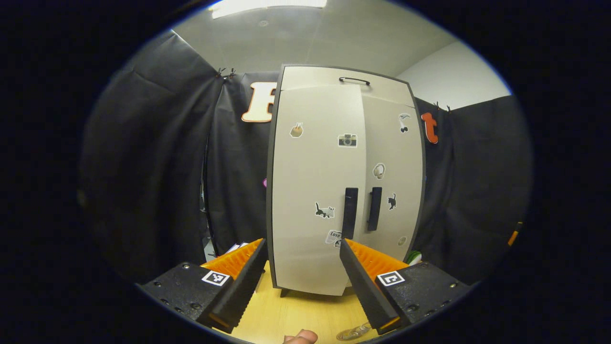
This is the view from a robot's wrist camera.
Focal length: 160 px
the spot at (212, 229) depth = 706 mm
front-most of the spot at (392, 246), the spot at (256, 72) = The spot at (392, 246)
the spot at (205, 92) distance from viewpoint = 596 mm
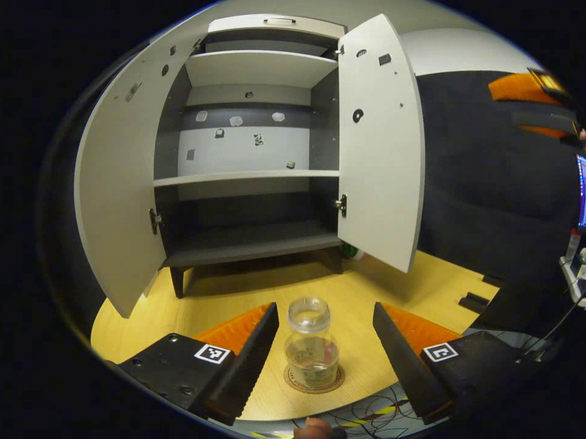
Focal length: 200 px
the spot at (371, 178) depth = 355 mm
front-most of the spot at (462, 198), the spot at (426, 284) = The spot at (426, 284)
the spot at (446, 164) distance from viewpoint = 739 mm
